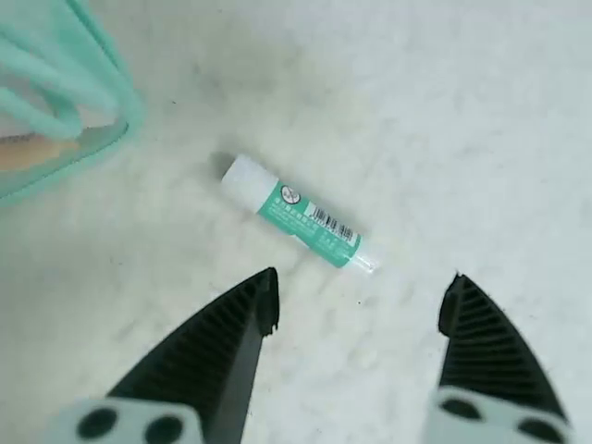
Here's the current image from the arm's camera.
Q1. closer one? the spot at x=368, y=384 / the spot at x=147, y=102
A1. Between the spot at x=368, y=384 and the spot at x=147, y=102, the one more in the foreground is the spot at x=147, y=102.

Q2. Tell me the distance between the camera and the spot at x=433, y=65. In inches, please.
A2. The photo places the spot at x=433, y=65 at a depth of 8.8 inches.

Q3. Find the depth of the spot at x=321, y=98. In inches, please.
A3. From the lens, the spot at x=321, y=98 is about 8.4 inches away.

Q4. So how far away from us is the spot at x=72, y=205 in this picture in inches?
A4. The estimated depth of the spot at x=72, y=205 from the camera is 7.7 inches.

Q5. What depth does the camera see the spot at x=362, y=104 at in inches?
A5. The spot at x=362, y=104 has a depth from the camera of 8.6 inches.

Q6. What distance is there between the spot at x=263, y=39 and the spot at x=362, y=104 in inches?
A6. Measured point to point, the spot at x=263, y=39 and the spot at x=362, y=104 are 2.3 inches apart.

